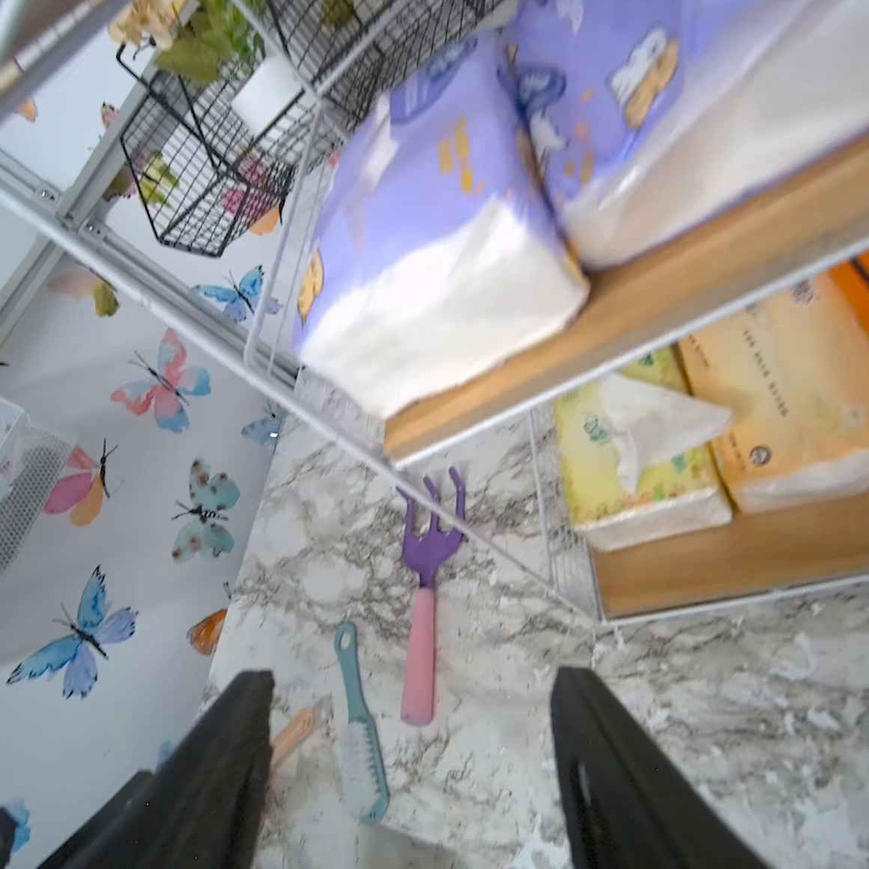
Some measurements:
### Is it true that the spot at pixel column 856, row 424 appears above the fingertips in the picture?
yes

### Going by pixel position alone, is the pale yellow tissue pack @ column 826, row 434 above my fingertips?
yes

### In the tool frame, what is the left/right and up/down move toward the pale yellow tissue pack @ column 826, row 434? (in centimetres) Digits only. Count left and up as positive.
(-23.3, -4.3)

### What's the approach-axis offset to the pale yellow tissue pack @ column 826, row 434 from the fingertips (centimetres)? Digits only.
18.2

